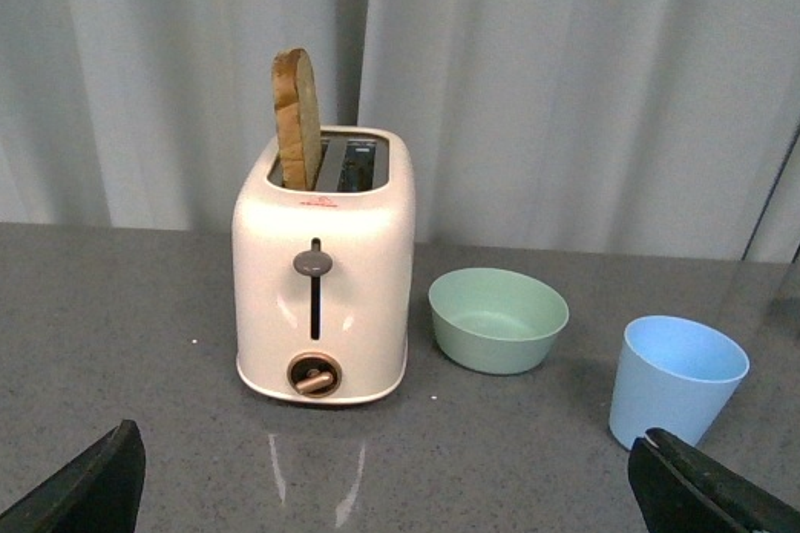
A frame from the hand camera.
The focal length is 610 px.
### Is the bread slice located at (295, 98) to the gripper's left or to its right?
left

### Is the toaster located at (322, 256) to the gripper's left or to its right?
left

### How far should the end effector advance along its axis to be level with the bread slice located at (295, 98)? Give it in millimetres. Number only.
364

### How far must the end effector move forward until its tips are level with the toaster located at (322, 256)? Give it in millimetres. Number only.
272

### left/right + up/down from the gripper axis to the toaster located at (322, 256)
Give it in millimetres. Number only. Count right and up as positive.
-11, -88

